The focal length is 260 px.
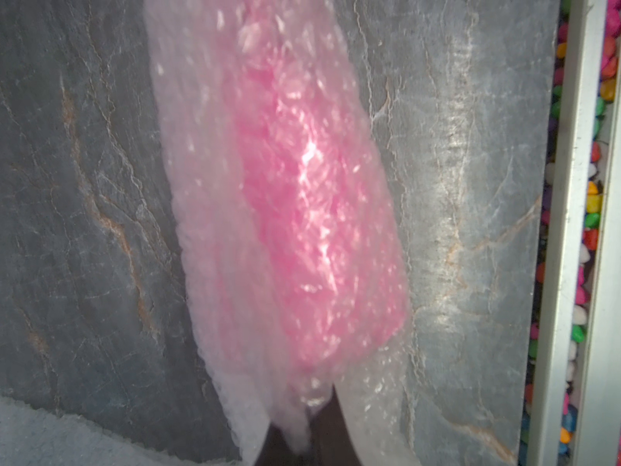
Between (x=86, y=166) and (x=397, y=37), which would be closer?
(x=397, y=37)

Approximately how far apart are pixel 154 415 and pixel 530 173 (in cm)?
28.4

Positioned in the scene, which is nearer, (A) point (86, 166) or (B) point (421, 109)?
(B) point (421, 109)

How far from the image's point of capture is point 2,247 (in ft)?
0.63

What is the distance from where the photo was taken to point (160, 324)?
0.593ft

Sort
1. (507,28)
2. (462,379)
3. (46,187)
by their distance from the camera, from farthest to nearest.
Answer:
(46,187) > (462,379) > (507,28)

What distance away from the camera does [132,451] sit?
0.641ft

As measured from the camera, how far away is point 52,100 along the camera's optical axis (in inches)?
6.80

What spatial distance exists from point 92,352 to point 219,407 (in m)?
0.10

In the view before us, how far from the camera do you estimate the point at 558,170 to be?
0.14m

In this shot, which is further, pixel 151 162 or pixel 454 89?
pixel 151 162

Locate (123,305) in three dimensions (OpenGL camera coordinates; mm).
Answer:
(-134, -48, -183)

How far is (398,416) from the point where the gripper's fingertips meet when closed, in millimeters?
108

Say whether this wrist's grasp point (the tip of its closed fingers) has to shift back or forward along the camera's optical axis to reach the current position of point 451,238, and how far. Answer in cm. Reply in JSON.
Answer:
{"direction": "forward", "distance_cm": 5.6}

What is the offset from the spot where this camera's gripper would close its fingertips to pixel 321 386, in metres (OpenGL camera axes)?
(0.007, 0.006, 0.016)

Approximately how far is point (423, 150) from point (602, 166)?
93 mm

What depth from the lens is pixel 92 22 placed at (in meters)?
0.16

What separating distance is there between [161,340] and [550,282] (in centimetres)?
24.6

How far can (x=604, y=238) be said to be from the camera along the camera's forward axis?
0.15 meters

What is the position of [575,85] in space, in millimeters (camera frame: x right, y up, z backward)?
(138, 72, -141)

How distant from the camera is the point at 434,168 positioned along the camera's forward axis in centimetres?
14.8

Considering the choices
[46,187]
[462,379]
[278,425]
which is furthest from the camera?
[46,187]

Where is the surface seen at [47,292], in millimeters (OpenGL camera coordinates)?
(-199, -42, -190)

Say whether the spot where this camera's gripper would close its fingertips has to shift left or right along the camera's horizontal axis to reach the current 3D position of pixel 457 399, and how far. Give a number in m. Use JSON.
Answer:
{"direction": "right", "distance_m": 0.091}

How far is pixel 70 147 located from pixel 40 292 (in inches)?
4.19

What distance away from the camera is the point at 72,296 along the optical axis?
188 millimetres

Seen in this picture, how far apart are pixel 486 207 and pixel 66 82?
10.87 inches
